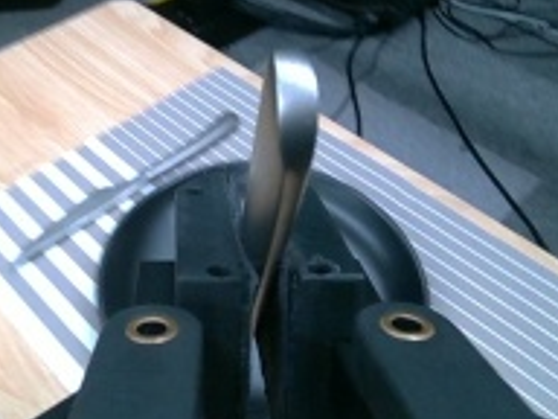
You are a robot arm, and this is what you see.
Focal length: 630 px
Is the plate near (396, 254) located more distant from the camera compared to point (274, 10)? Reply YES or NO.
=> NO
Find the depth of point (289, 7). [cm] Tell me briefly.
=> Roughly 178.5cm.
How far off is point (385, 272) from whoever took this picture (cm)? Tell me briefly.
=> Approximately 43.9cm.
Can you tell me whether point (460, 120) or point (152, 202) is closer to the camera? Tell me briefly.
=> Point (152, 202), it seems.
